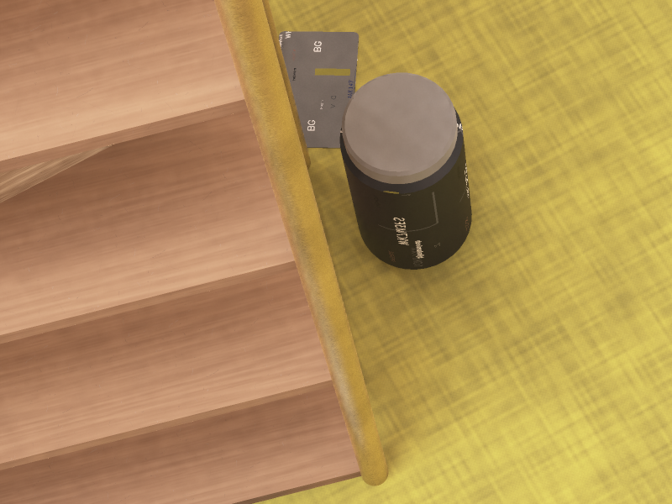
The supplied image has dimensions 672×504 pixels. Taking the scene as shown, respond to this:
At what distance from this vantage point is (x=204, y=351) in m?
1.188

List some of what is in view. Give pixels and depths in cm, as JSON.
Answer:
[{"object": "card", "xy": [321, 81], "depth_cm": 144.6}]

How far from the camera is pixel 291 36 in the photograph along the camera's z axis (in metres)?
1.461

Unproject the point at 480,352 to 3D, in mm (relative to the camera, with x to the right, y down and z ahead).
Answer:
(90, 63, 1361)

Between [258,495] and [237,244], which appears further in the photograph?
[258,495]

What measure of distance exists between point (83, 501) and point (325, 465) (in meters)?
0.151

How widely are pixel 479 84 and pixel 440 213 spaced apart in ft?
0.494

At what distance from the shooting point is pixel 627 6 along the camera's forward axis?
1445 millimetres

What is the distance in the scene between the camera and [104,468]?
1.346 m

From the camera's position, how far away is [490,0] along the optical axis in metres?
1.457

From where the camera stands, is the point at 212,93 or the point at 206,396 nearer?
the point at 212,93

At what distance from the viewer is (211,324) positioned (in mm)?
1194

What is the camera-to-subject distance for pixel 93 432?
1.177 m

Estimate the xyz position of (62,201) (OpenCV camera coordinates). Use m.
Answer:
(-0.131, -0.024, 1.045)

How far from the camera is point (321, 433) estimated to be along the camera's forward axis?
1340mm

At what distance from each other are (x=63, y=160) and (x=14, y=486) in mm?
365

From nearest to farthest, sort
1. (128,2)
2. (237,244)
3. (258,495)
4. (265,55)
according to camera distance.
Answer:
(265,55), (128,2), (237,244), (258,495)

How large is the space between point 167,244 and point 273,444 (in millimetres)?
336
